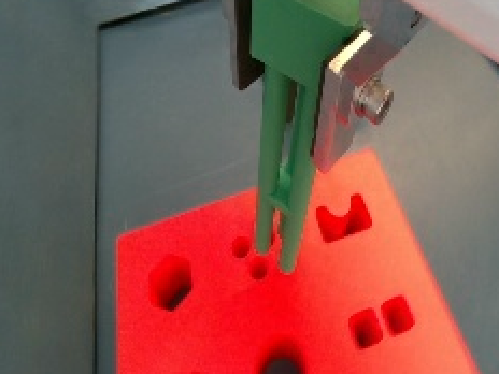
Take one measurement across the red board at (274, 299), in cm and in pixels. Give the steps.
True size ≈ 23.7 cm
Edge pixels: (119, 299), (442, 299)
Apparent size = 442 - 119 = 323 px
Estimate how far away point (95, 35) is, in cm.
47.5
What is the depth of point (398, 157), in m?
0.36
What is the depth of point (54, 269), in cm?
28.4
